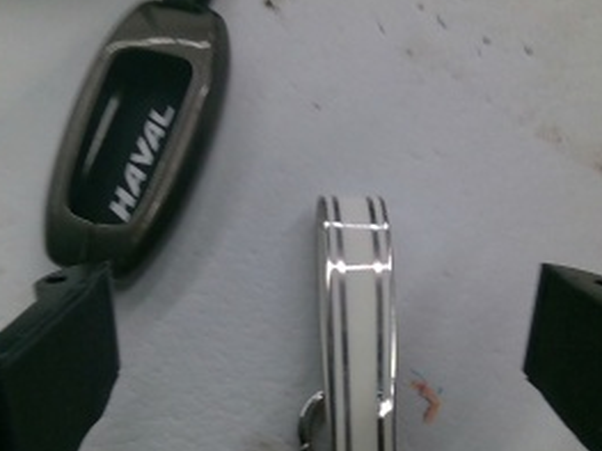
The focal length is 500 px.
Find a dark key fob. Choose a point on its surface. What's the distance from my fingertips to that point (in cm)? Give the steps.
Where the fingertips would meet: pixel (314, 293), depth ≈ 11.4 cm
Dark key fob: pixel (145, 111), depth ≈ 14.0 cm
Ahead = object depth − fingertip depth = 14.0 − 11.4 = 2.6 cm
Right of the fingertips ≈ -4.6 cm
Down from the fingertips ≈ -5.0 cm
Total distance = √(ahead² + right² + down²) = √(2.6² + (-4.6)² + (-5.0)²) = 7.3 cm
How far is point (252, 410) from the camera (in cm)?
13.1
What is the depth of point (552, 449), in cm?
12.8
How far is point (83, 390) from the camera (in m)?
0.08
